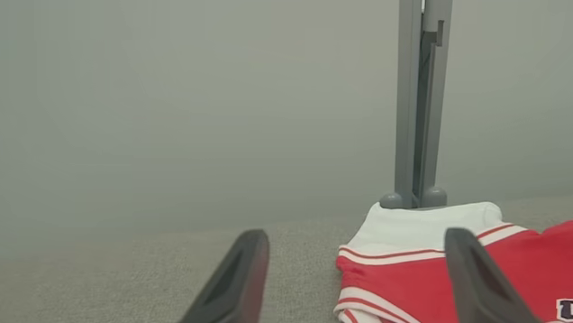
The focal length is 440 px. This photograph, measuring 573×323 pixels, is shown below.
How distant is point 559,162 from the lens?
0.691 metres

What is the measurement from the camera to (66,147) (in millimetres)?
718

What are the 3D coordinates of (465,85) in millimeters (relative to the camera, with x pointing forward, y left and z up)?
(657, -276, 120)

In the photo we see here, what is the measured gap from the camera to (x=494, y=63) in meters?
0.639

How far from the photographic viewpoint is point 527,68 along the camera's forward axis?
2.089ft

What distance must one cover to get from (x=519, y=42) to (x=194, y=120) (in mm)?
497

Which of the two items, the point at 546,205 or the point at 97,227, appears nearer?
the point at 546,205

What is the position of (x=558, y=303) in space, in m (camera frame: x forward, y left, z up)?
(0.255, -0.178, -0.092)

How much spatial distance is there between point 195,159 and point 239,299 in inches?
25.52

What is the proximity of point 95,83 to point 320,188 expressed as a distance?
0.356 meters

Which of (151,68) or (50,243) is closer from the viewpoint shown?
(151,68)

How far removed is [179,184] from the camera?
2.413ft

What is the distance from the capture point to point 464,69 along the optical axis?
2.122ft

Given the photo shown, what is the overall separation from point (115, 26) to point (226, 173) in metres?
0.248

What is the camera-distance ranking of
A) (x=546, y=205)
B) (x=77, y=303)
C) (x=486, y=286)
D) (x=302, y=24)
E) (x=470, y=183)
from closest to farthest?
(x=486, y=286), (x=77, y=303), (x=546, y=205), (x=302, y=24), (x=470, y=183)

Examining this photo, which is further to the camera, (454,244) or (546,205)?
(546,205)

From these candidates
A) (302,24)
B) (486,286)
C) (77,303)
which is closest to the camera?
(486,286)

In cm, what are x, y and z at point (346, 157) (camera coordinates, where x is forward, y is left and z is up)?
(70.4, -9.8, 0.8)

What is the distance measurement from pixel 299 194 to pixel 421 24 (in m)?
0.321

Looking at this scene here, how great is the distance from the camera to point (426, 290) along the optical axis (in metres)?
0.280

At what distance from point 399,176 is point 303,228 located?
0.351 metres

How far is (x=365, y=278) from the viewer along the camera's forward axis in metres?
0.288

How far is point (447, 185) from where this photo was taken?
72.8 cm
